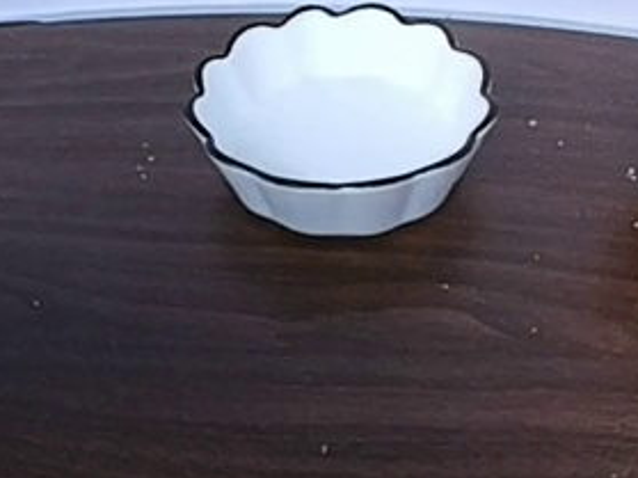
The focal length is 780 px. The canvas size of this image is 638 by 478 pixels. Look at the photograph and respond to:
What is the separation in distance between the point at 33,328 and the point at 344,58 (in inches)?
8.19

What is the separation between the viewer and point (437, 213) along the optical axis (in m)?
0.360

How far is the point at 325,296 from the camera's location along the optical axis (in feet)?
1.081

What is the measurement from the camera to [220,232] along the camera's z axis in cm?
35.7

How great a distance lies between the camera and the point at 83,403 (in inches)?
11.73

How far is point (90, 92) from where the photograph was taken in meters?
0.443

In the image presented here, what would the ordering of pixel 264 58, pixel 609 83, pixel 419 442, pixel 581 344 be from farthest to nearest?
pixel 609 83
pixel 264 58
pixel 581 344
pixel 419 442

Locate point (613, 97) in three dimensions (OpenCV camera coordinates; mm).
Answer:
(167, -83, 417)

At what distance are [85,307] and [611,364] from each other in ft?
0.742

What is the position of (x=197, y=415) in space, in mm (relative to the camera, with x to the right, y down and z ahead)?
(-47, 68, 293)

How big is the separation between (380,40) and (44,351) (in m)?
0.227

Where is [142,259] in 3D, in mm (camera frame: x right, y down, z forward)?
(-80, 9, 349)

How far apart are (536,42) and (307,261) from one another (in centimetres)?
22.2

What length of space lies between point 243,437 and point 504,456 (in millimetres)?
98

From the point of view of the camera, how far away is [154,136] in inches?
16.09

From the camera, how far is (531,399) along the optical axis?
29.1 centimetres

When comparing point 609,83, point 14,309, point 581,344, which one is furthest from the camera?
point 609,83

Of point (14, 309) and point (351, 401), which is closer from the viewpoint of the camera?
point (351, 401)

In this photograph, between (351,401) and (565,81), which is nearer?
(351,401)

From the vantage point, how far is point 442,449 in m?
0.278

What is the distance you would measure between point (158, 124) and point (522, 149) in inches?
7.58

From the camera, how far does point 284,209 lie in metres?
0.332

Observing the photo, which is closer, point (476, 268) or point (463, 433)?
point (463, 433)
